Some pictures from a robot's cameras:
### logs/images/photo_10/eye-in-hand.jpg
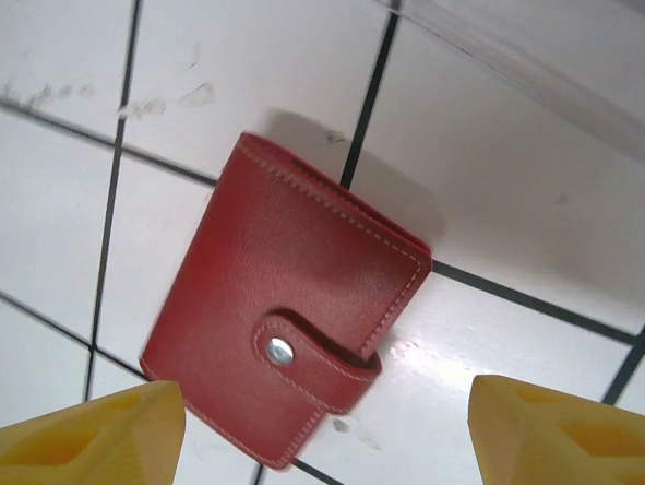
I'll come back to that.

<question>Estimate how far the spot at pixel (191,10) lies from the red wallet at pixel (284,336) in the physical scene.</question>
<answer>4.8 in</answer>
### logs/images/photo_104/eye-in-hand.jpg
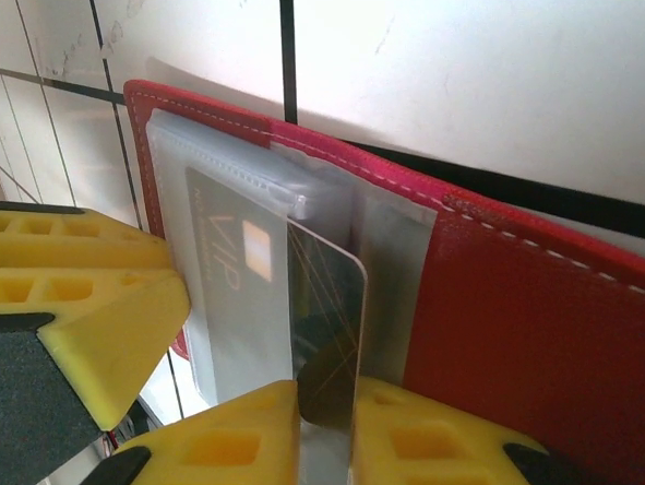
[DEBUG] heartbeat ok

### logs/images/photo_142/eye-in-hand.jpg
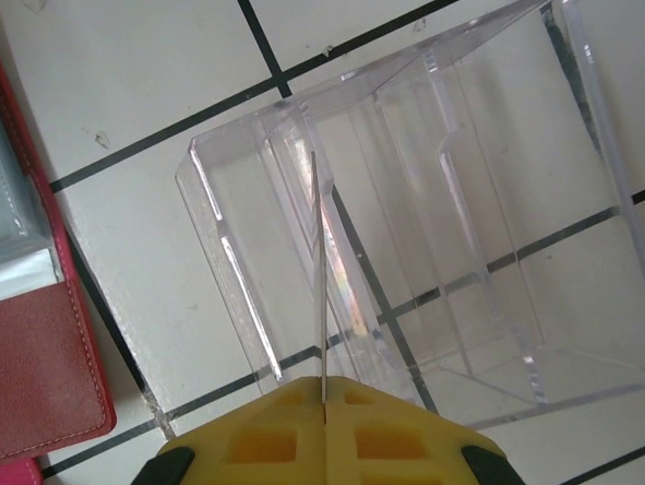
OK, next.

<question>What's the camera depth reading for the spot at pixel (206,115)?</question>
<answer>6.3 in</answer>
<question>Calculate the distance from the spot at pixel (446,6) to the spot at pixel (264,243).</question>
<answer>4.4 in</answer>
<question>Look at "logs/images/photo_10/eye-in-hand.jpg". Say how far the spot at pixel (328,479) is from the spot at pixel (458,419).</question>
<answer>2.4 in</answer>
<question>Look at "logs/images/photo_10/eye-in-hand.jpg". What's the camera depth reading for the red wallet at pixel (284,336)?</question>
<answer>5.5 in</answer>
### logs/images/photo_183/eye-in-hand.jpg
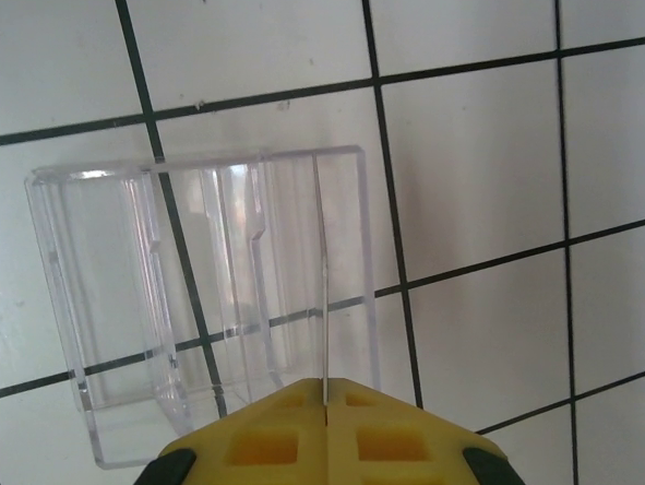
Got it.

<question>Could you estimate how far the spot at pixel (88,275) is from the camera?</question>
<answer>7.0 in</answer>
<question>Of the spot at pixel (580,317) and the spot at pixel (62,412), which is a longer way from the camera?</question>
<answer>The spot at pixel (580,317)</answer>
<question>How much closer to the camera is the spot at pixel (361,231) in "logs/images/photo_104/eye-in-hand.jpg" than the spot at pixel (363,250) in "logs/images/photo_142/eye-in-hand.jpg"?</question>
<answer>3.5 in</answer>
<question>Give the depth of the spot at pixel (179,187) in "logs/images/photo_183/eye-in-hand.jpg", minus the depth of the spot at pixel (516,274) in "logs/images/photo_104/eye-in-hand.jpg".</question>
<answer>4.8 in</answer>
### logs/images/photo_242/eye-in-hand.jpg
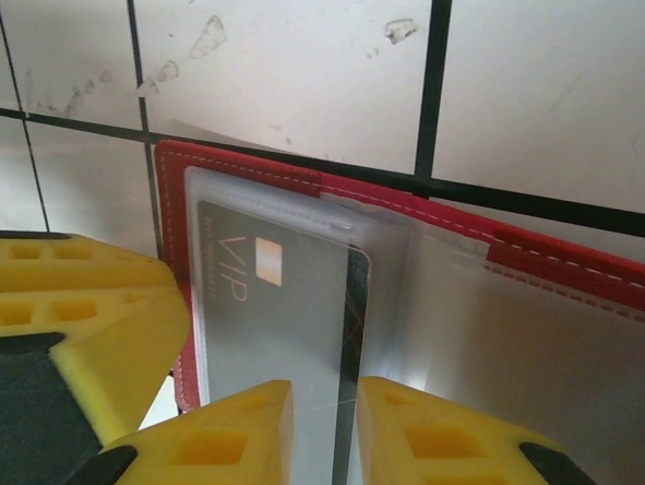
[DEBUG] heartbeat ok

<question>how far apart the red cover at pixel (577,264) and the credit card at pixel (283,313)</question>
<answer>2.6 in</answer>
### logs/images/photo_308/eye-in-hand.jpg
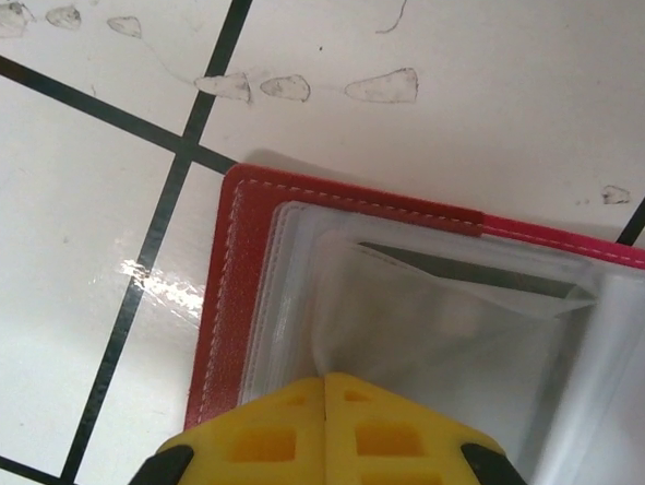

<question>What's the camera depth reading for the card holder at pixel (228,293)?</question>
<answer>4.0 in</answer>
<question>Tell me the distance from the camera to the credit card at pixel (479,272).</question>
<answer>3.9 in</answer>
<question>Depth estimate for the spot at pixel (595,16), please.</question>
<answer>3.5 in</answer>
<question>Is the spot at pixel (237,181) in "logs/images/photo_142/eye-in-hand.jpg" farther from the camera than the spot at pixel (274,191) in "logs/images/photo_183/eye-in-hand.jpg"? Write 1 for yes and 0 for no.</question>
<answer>0</answer>
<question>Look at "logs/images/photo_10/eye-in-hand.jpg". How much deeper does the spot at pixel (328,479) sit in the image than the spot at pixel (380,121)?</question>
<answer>1.4 in</answer>
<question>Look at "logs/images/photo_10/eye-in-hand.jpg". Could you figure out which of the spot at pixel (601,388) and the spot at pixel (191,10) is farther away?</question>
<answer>The spot at pixel (191,10)</answer>
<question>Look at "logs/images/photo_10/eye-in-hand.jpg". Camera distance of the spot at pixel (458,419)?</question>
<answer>5.9 in</answer>
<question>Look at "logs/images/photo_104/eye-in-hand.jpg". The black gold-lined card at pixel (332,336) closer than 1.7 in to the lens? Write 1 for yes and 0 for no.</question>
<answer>0</answer>
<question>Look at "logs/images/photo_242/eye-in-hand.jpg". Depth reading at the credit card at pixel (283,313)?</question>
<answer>4.3 in</answer>
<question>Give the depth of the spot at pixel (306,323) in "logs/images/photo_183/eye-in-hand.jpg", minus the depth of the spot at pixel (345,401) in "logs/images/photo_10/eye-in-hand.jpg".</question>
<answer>2.6 in</answer>
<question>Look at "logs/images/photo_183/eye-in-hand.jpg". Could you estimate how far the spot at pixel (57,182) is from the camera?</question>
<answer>6.6 in</answer>
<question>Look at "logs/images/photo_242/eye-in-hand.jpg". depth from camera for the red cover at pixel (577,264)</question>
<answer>2.9 in</answer>
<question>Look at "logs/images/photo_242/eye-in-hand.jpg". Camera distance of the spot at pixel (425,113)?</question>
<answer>3.4 in</answer>
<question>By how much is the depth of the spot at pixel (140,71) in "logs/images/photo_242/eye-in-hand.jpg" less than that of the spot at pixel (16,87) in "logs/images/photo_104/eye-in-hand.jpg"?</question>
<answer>5.0 in</answer>
